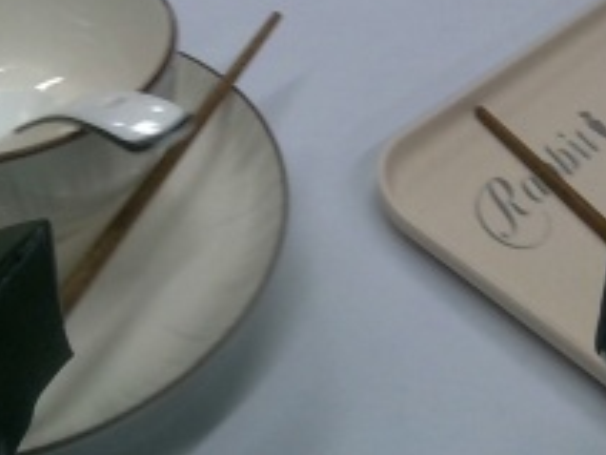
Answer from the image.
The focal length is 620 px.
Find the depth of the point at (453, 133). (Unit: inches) 11.0
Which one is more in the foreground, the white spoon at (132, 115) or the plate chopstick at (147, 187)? white spoon
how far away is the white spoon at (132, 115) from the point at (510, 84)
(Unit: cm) 22.1
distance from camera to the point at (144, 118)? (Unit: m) 0.137
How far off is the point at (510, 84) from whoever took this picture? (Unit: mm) 304
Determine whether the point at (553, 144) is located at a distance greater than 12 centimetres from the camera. Yes.
